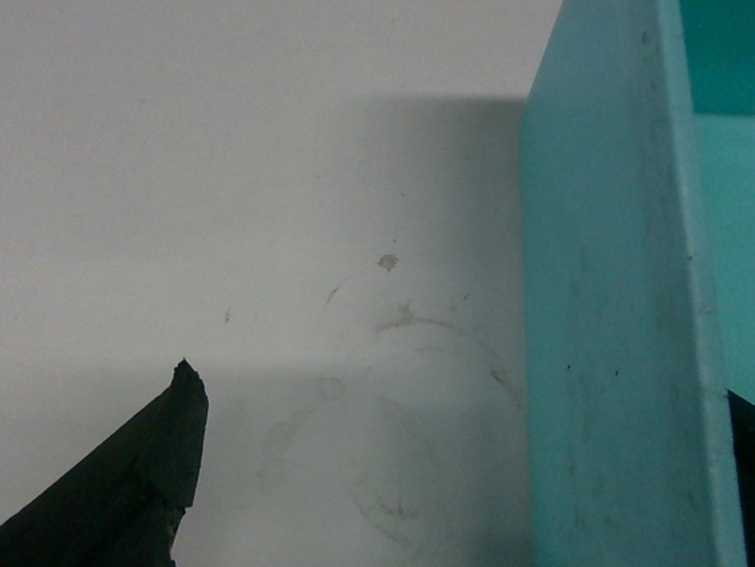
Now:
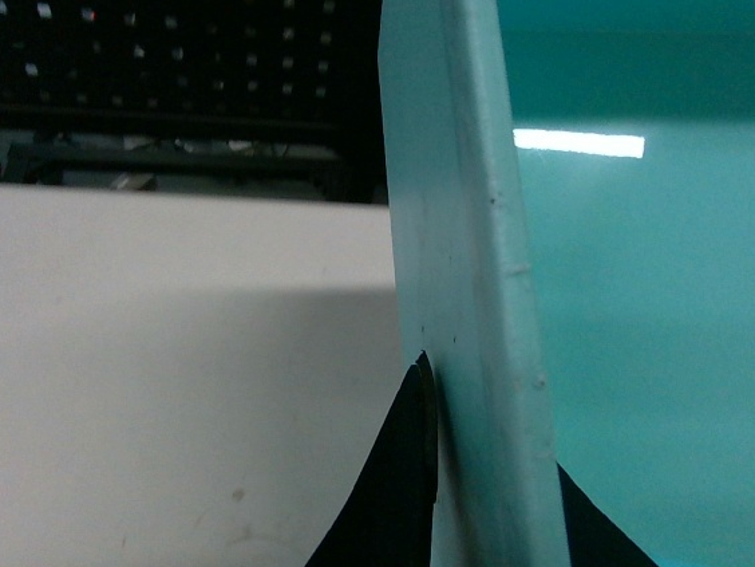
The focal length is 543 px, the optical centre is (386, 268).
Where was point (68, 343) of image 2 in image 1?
[105, 34]
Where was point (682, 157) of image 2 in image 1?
out of view
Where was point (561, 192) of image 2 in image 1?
out of view
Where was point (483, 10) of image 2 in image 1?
moved
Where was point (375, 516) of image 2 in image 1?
on the gripper
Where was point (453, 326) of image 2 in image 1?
moved
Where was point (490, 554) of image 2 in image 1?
on the gripper
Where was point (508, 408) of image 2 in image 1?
on the gripper
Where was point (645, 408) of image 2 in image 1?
out of view
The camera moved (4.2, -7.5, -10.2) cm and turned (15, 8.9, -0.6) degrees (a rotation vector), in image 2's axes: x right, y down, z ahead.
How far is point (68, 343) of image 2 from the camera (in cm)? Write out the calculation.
In image 1: (105, 34)
Lens distortion: small
With the camera's turn undone = (105, 34) rotated by (-15, -8.9, 0.6) degrees = (17, 172)
Shift in y = 172 - 343 = -171 px
Pixels from centre = 172 - 268 = -96 px
Depth = (focal length * move down - pixels from centre * move ahead) / shift = (543 * (-7.5) - (-96) * (-10.2)) / (-171) = (-4072.5 - 979.2) / (-171) = -5051.7 / (-171) = 29.5 cm
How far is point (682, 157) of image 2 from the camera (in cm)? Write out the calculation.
In image 1: out of view, so can't triangulate
Depth by eye ≈ 17.4 cm
